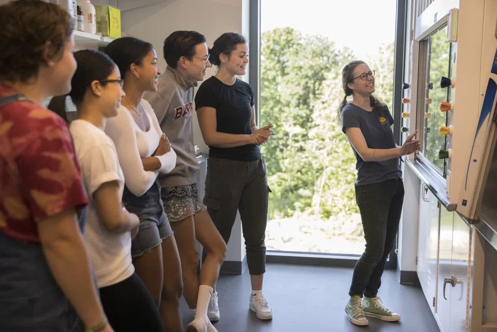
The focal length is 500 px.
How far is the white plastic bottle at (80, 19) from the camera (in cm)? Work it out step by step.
Edges: (80, 5), (80, 31)
Actual span ≈ 12.6 cm
Apparent span = 31 − 5 = 26 px
Distance = focal length × actual span ÷ apparent span = 500 × 12.6 ÷ 26 = 242.3 cm
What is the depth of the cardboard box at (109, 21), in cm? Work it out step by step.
Edges: (108, 5), (108, 36)
Actual span ≈ 17.8 cm
Apparent span = 36 − 5 = 31 px
Distance = focal length × actual span ÷ apparent span = 500 × 17.8 ÷ 31 = 287.1 cm
